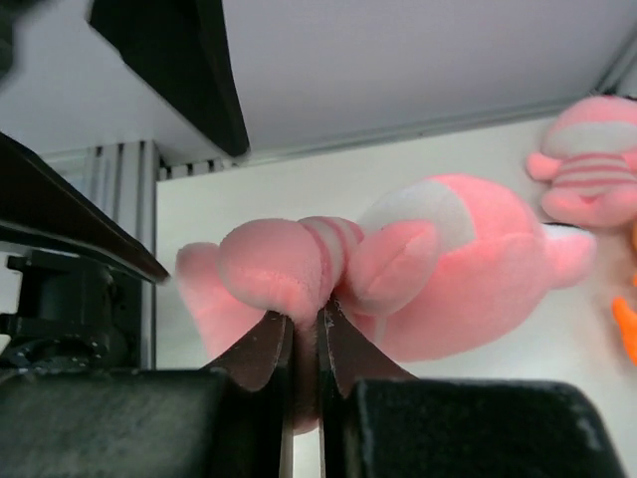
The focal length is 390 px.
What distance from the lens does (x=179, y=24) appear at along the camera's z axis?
0.121 m

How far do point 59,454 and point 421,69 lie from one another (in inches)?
23.59

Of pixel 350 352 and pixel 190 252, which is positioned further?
pixel 190 252

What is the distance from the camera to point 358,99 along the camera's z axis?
56.5cm

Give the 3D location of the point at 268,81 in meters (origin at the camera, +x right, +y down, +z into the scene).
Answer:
(-0.066, -0.212, 0.511)

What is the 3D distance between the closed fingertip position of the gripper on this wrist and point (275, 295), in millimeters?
43

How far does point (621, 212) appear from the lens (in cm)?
41.7

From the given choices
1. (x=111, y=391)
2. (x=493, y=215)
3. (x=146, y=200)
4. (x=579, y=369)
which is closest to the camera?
(x=111, y=391)

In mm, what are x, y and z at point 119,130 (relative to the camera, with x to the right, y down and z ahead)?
(-272, -153, 531)

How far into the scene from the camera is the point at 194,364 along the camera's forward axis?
38.7 centimetres

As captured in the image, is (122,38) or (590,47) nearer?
(122,38)

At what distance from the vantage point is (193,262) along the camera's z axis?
156mm

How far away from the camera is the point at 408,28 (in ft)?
1.609

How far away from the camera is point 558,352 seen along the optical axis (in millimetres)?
389

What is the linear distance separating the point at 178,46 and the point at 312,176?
0.386 meters

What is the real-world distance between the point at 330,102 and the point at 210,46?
45.5 centimetres

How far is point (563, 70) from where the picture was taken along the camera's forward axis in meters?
0.598

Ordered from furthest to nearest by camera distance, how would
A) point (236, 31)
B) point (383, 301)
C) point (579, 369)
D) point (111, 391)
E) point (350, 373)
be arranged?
point (236, 31) → point (579, 369) → point (383, 301) → point (350, 373) → point (111, 391)

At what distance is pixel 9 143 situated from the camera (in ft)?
0.270

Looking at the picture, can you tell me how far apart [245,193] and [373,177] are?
0.552 feet

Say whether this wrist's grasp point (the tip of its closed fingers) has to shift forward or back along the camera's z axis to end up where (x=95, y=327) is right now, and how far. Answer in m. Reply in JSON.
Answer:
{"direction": "forward", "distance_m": 0.139}

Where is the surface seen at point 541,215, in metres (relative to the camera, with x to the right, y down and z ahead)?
(0.276, -0.033, 0.478)

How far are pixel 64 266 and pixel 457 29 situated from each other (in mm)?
523

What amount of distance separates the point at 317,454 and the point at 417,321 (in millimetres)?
102

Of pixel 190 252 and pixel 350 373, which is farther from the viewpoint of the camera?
pixel 190 252

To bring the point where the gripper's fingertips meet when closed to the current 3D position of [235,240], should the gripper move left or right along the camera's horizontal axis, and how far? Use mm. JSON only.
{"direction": "left", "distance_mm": 21}

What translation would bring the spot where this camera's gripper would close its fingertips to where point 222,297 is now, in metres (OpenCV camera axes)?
(-0.033, 0.001, 0.001)
